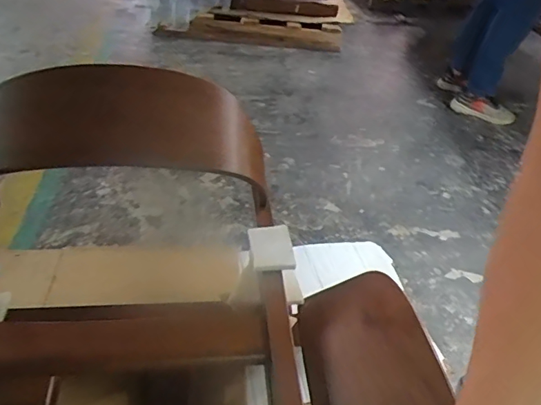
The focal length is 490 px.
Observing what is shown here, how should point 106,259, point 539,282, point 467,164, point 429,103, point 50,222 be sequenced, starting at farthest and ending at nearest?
1. point 429,103
2. point 467,164
3. point 50,222
4. point 106,259
5. point 539,282

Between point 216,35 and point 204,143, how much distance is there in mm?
1852

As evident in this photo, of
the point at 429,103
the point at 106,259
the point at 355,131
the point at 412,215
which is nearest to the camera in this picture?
the point at 106,259

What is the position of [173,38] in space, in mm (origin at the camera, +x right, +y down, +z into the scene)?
(-497, -840, 2494)

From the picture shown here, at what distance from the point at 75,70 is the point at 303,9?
217.0 centimetres

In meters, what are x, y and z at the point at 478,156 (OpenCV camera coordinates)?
(0.769, -0.172, 1.798)

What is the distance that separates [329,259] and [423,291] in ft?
0.945

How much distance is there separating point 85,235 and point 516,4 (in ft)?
5.772

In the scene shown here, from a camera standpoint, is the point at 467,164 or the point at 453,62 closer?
the point at 467,164

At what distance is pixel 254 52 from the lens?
2.569 m

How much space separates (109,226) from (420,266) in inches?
33.25

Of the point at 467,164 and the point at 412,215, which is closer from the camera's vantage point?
the point at 412,215

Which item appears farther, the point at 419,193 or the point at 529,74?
the point at 529,74

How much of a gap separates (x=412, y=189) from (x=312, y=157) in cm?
35.7

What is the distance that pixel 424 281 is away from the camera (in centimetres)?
124.6

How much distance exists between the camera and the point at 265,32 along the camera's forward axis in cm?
267.7

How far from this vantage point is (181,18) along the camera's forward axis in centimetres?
256.2

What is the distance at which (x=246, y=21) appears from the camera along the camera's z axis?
265.7 cm

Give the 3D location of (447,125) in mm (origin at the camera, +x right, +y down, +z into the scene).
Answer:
(729, -320, 2003)

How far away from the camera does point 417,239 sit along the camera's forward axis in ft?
4.577

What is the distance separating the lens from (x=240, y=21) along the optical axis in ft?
8.627

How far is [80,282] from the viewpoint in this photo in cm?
97.5

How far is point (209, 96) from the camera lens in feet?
2.662
